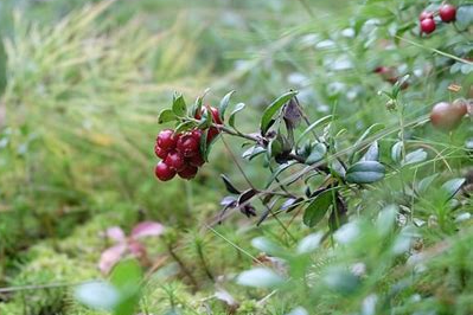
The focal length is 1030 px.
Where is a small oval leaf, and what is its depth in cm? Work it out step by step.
Location: (274, 110)
Edges: (261, 133), (289, 91)
Span in the image = √((289 − 261)² + (133 − 91)²) = 50 px
Physical span ≈ 1.8 cm
Distance = focal length × physical span / span in the image = 1030 × 1.8 / 50 = 37.1 cm
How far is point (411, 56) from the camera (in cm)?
44.6
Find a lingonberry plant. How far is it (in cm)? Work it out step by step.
Location: (276, 156)
Edges: (163, 130), (378, 180)
Span in the image = √((378 − 163)² + (180 − 130)²) = 221 px
Physical span ≈ 7.9 cm
Distance = focal length × physical span / span in the image = 1030 × 7.9 / 221 = 36.8 cm
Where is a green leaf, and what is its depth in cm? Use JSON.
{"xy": [127, 289], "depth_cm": 29.5}
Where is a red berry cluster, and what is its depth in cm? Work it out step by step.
Location: (181, 150)
Edges: (157, 177), (218, 111)
Span in the image = √((218 − 157)² + (177 − 111)²) = 90 px
Physical span ≈ 3.2 cm
Distance = focal length × physical span / span in the image = 1030 × 3.2 / 90 = 36.6 cm
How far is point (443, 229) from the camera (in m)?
0.325
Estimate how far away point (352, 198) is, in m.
0.381
